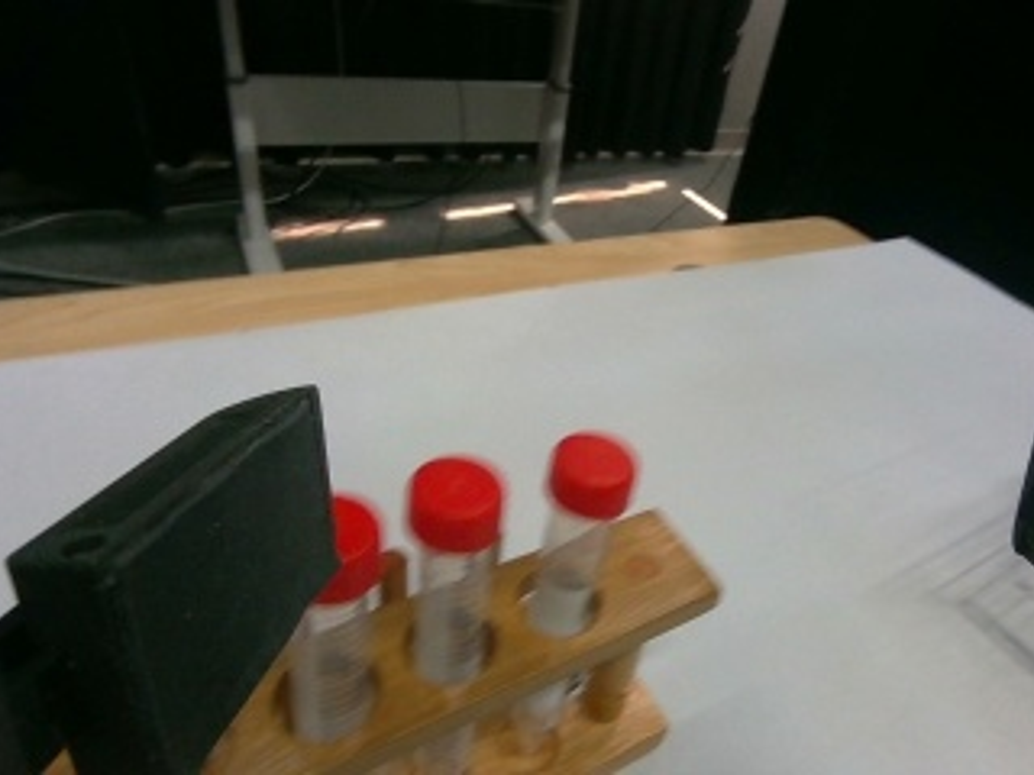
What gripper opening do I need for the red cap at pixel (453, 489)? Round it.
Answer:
2 cm
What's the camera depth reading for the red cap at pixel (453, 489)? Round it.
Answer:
15 cm
